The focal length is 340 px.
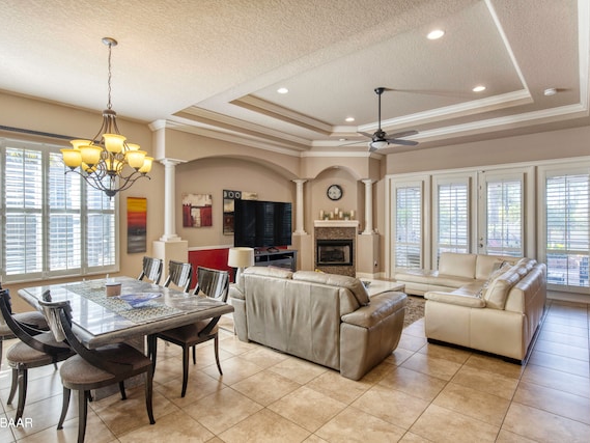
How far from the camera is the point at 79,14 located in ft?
8.20

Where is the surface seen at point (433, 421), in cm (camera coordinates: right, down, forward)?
(99, 144, 246)

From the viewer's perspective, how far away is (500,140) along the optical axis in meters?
6.61

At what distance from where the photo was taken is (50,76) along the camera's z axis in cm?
359

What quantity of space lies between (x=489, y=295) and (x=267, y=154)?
484cm

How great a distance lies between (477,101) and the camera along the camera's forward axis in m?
5.28

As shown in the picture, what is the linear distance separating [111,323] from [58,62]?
2765 millimetres

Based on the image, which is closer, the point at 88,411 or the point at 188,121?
the point at 88,411

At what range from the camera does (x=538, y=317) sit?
14.4 ft

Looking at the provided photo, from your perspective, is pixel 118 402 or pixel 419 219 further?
pixel 419 219

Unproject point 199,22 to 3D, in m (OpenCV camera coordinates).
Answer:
(-0.77, -1.61, 2.68)

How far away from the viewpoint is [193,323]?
275 cm

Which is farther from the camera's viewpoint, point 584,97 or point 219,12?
point 584,97

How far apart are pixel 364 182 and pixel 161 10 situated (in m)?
6.25

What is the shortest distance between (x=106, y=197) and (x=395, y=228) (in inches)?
237

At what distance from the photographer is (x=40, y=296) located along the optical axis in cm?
296

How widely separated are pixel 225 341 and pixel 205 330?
42.0 inches

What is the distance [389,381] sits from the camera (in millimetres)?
3059

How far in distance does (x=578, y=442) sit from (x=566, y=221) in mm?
4859

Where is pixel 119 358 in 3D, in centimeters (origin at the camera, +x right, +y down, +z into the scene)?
(-124, 96, 231)

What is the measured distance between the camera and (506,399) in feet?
9.10

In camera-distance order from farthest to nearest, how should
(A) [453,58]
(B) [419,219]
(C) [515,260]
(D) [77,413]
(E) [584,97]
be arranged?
(B) [419,219] → (C) [515,260] → (E) [584,97] → (A) [453,58] → (D) [77,413]

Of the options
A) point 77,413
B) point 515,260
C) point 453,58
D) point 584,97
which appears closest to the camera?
point 77,413
